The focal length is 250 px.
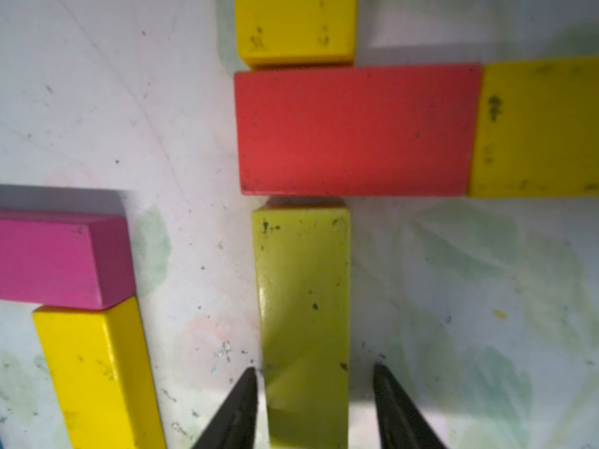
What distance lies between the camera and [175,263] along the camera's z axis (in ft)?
0.315

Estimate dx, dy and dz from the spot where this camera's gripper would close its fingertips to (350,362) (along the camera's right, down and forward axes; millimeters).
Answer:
(16, -4, 0)

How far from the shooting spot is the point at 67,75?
0.087 m

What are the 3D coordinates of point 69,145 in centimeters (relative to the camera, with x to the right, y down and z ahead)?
(-8.1, -2.6, 9.2)

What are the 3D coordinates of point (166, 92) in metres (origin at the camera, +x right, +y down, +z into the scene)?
(-0.043, -0.040, 0.084)

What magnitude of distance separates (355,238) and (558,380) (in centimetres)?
8.5

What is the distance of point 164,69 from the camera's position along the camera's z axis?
0.082m

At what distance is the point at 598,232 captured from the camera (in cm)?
7.4

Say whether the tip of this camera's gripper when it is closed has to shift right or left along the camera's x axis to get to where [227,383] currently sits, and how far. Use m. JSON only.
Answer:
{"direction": "left", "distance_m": 0.033}

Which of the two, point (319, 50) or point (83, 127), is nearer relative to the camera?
point (319, 50)

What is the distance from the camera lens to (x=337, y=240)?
0.227 ft

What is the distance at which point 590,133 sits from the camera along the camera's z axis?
59 millimetres

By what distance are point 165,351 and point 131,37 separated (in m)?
0.107

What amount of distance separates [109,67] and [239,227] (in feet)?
0.209

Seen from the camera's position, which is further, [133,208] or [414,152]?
[133,208]

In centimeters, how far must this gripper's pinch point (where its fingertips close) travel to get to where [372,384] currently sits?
2.5

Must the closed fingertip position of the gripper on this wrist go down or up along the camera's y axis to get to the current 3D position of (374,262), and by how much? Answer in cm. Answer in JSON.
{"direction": "up", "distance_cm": 4.0}

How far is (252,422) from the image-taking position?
0.277ft

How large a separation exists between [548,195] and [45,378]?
20.5 centimetres

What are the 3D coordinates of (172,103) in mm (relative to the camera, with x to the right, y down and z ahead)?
(-41, -37, 84)

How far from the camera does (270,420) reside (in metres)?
0.082

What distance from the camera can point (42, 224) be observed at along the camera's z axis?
0.275 feet

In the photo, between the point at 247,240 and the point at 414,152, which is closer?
the point at 414,152

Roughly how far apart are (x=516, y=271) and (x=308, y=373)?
7.4 cm

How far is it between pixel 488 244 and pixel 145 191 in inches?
4.62
